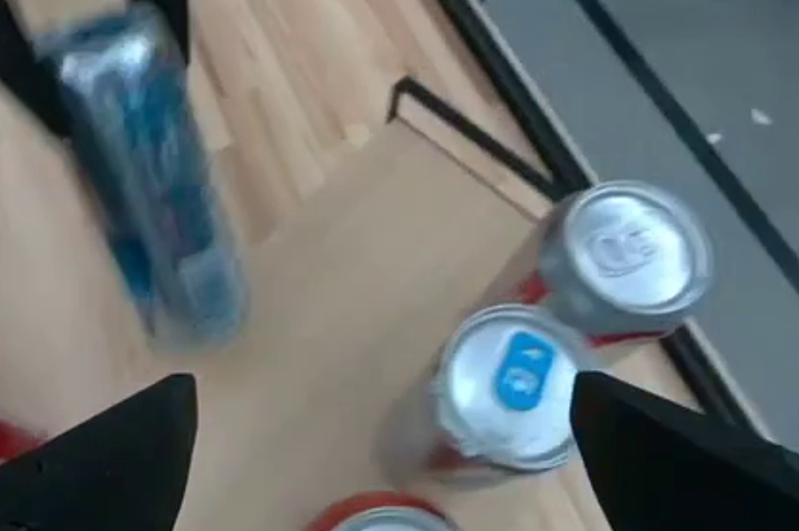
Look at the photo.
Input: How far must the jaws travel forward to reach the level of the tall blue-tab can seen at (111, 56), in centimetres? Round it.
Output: 12 cm in the pointing direction.
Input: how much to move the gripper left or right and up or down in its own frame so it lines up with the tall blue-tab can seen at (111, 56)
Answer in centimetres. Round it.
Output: It's 8 cm to the left and 6 cm up.
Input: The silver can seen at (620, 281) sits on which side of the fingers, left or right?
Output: Right, as far as I can tell.
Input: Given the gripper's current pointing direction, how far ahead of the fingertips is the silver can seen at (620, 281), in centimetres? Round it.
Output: Approx. 11 cm.
